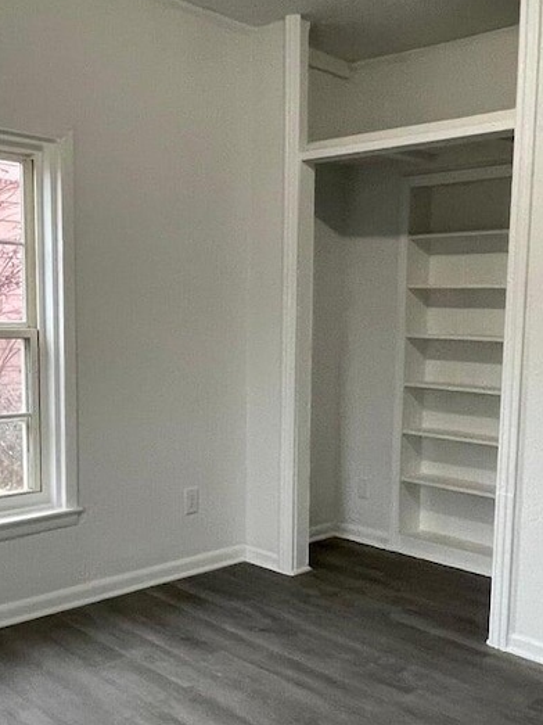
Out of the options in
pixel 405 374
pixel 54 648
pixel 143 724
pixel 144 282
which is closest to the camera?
pixel 143 724

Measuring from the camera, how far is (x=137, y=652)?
327 centimetres

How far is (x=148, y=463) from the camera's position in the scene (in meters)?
4.03

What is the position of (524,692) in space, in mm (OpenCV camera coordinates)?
(916, 1194, 2948)

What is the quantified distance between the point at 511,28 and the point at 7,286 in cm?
265

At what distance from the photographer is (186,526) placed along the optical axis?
421 centimetres

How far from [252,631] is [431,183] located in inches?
99.4

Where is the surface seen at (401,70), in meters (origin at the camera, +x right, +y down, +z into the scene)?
(0.70, -1.55, 4.64)

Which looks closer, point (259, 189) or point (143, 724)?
point (143, 724)

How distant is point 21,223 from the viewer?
11.9 ft

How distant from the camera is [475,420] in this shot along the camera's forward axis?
14.8 ft

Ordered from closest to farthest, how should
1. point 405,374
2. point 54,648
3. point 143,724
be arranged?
point 143,724 < point 54,648 < point 405,374

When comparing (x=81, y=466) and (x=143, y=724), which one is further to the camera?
(x=81, y=466)

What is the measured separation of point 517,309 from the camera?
10.8ft

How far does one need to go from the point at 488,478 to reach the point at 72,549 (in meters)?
2.17

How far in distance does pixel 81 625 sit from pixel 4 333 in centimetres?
126

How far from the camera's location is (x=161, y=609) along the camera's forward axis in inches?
147

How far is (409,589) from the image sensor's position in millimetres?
4043

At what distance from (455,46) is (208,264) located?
168 cm

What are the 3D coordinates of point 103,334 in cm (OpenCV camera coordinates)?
(-74, -12, 380)

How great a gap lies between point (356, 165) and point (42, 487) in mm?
2525

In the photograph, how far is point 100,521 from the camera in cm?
385

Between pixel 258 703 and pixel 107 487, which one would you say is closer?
pixel 258 703
